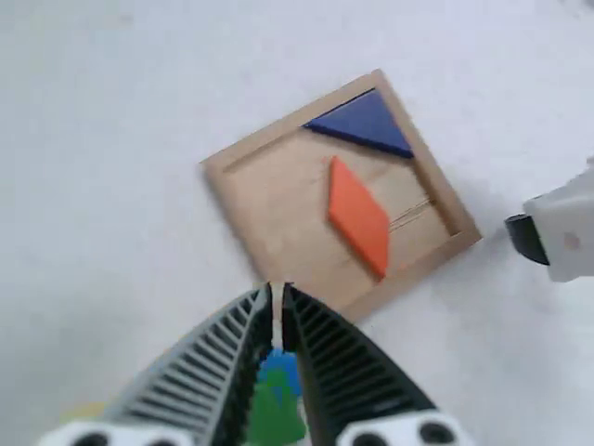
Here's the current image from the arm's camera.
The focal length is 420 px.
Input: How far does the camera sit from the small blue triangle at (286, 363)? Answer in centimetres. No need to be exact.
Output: 23 cm.
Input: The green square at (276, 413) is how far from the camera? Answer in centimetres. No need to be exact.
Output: 22 cm.
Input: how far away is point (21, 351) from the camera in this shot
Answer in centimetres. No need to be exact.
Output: 23 cm.
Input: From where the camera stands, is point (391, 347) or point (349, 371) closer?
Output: Point (349, 371).
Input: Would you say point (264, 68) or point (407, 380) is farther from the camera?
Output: Point (264, 68).
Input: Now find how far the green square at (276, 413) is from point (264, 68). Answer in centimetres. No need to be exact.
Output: 21 cm.
